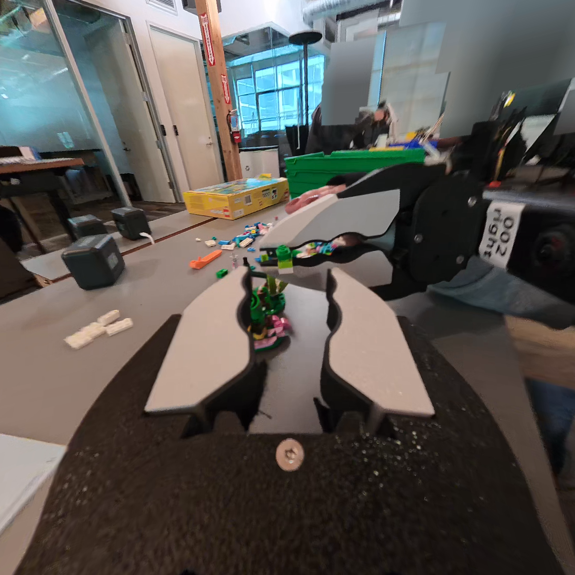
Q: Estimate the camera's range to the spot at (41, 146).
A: 2.800 m.
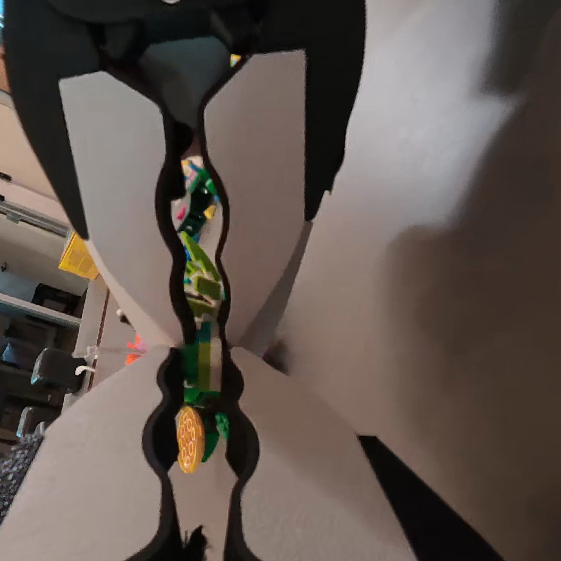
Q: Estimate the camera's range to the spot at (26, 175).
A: 4.603 m.
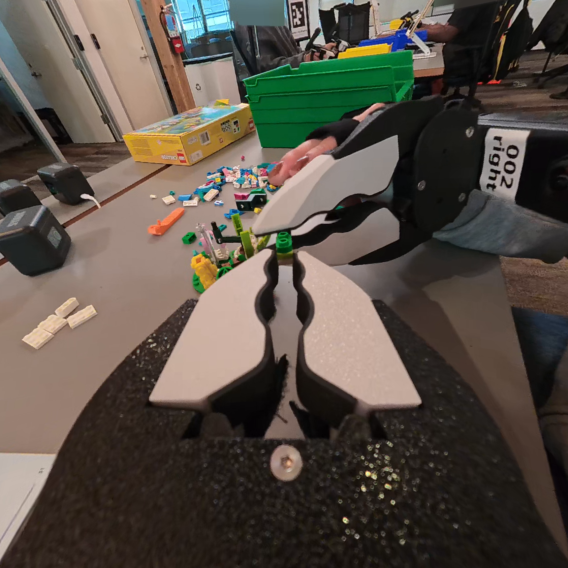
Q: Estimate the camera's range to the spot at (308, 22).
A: 2.272 m.
